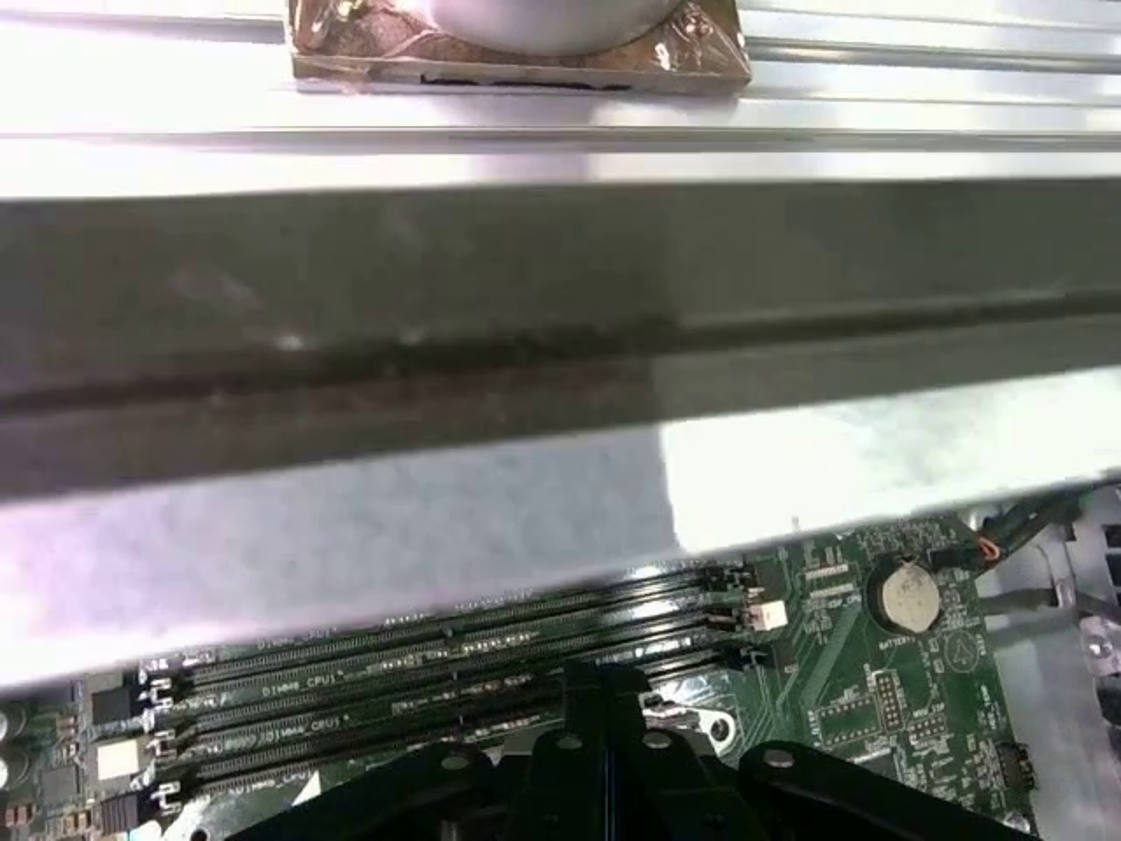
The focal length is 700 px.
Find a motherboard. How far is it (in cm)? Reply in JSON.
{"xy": [838, 643], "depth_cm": 19.8}
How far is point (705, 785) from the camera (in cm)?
9.4
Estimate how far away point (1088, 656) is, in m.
0.235
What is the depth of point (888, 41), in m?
0.279
